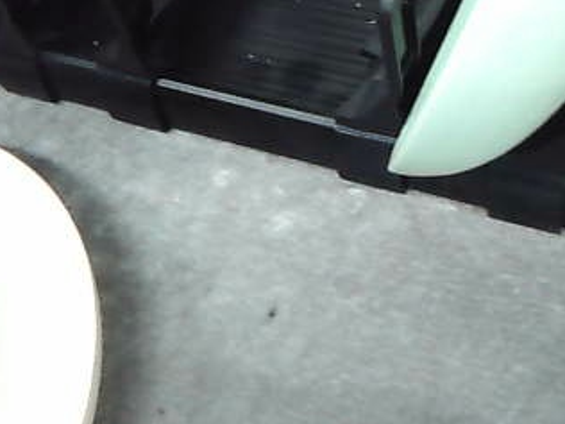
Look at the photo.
Depth-wise, of pixel (430, 296) and pixel (226, 185), the nearer is pixel (430, 296).
Looking through the camera, pixel (186, 190) is about 0.283 m away.
Between pixel (286, 24) and pixel (499, 179), the greater distance from the camera belongs to pixel (286, 24).
In this image, the depth of pixel (104, 228) is roughly 0.284 m.
